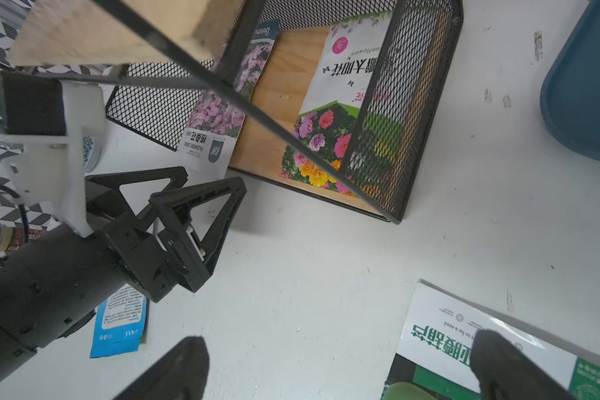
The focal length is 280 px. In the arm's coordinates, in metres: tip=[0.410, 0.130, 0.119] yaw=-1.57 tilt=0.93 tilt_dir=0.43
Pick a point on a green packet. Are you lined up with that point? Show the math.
Green packet: at (436, 330)
Going straight down, the gripper lands at: (395, 317)
Offset right in the picture ≈ 0.025 m
Offset up in the picture ≈ -0.005 m
Picture right, in the arm's axes = (cos(yaw), sin(yaw)) = (cos(-1.57), sin(-1.57)) = (0.001, -1.000)
Picture up, in the arm's axes = (-sin(yaw), cos(yaw)) = (1.000, 0.001)
Move = offset right × picture right + offset up × picture up = 0.025 × (0.001, -1.000) + (-0.005) × (1.000, 0.001) = (-0.005, -0.025) m
Goal = tip + move = (0.410, 0.130) + (-0.005, -0.025) = (0.405, 0.105) m
Length of the move = √((-0.005)² + (-0.025)²) = 0.025 m
Lined up (within 0.02 m)? 0.025 ≥ 0.02, so no
